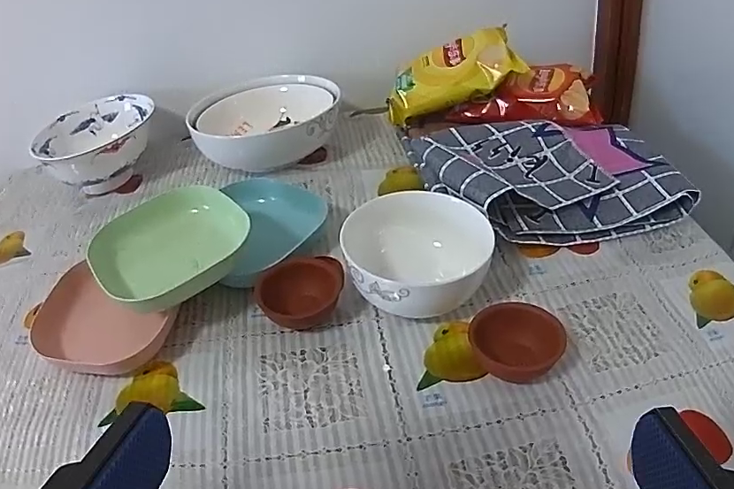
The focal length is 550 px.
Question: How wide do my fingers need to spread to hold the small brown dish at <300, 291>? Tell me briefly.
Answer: Something like 2.8 in.

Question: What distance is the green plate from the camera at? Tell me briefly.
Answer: The depth is 18.6 in.

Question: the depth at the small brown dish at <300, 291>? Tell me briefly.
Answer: Looks like 17.8 in.

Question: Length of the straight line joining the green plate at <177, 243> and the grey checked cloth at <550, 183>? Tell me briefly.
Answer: Roughly 14.6 in in a straight line.

